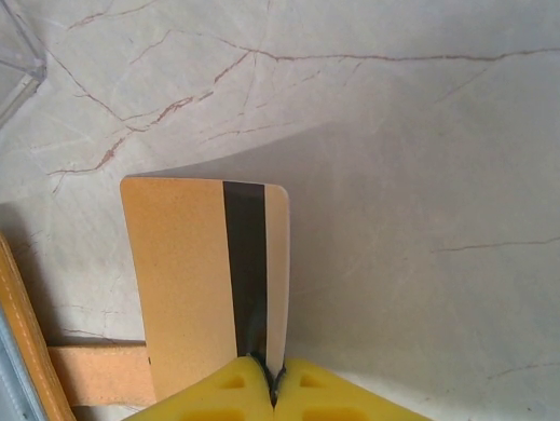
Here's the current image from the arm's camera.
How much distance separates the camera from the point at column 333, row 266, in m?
0.093m
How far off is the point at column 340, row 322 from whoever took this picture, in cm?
9.6cm
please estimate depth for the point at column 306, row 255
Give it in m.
0.094m
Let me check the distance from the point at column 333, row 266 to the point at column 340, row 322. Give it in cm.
1.4cm
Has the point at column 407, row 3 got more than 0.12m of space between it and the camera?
nope
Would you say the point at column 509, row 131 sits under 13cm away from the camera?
yep
